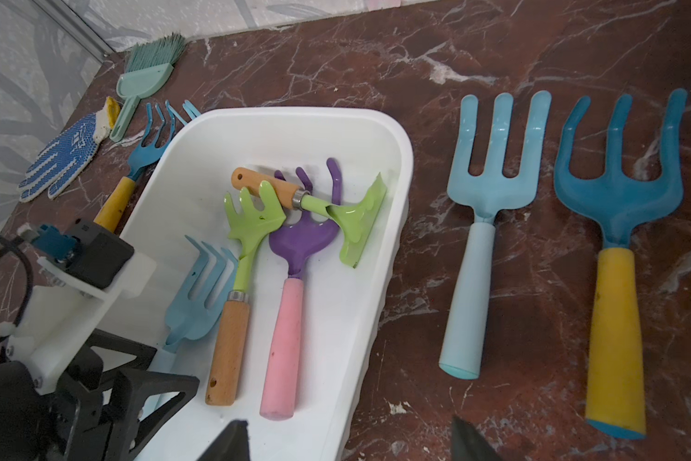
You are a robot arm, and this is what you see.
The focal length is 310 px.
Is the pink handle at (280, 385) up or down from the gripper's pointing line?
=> down
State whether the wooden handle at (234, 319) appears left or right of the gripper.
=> left
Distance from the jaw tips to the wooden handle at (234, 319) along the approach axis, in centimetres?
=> ~15.6 centimetres
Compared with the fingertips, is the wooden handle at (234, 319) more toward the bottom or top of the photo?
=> top
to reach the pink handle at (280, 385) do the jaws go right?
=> no
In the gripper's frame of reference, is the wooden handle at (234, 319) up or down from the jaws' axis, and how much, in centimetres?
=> down: 7.9 centimetres
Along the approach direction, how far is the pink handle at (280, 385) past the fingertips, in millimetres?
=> ~105 millimetres
